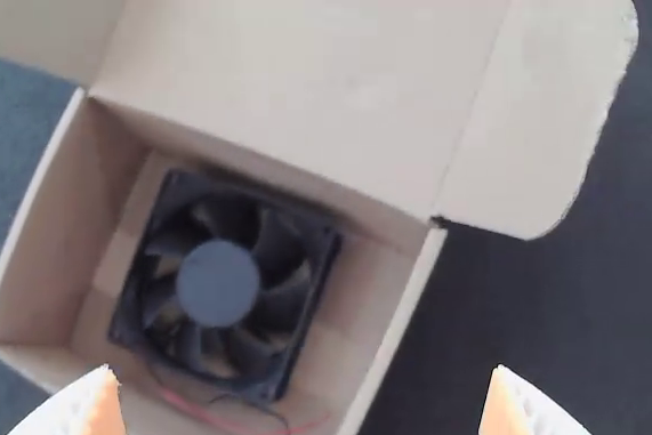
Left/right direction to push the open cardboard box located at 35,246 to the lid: right.
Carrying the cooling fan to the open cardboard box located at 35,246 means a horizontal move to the left in the frame.
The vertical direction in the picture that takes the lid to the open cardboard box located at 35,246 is down.
